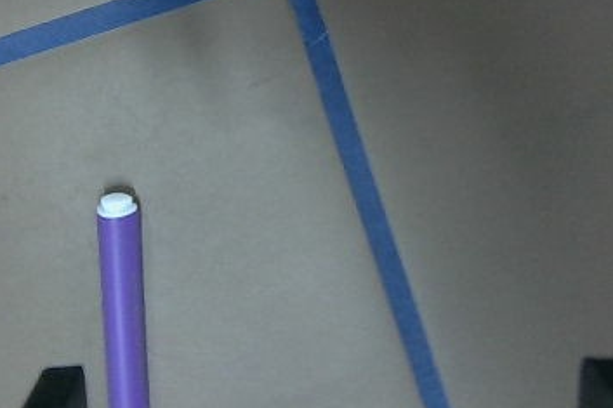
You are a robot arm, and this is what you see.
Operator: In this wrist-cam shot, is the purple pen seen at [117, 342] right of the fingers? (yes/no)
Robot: No
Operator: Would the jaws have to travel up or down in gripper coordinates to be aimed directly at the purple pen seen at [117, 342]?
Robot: Down
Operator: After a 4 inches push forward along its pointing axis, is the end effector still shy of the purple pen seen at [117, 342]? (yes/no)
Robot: Yes
